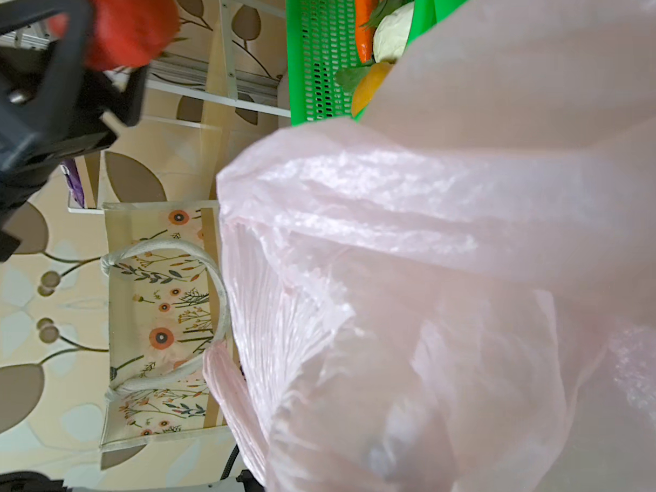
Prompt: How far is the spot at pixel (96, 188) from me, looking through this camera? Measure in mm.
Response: 644mm

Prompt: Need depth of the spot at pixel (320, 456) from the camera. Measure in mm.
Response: 73mm

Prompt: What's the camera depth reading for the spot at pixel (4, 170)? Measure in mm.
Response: 250mm

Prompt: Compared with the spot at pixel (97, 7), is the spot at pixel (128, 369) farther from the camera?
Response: yes

